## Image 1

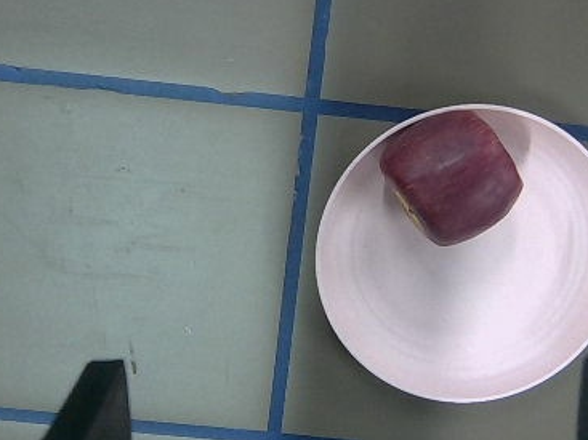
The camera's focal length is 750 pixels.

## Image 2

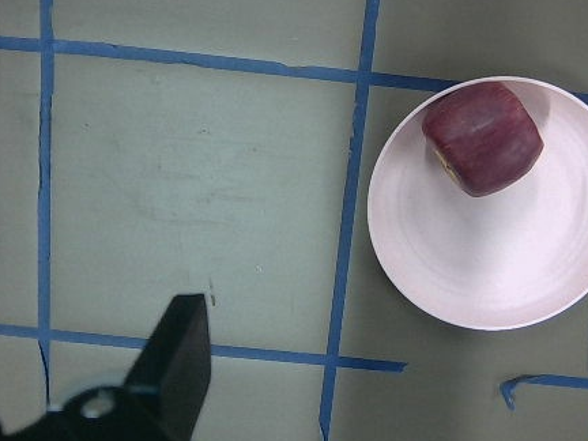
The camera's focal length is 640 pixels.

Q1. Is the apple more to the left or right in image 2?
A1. Right.

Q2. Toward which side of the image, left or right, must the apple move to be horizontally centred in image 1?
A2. Left.

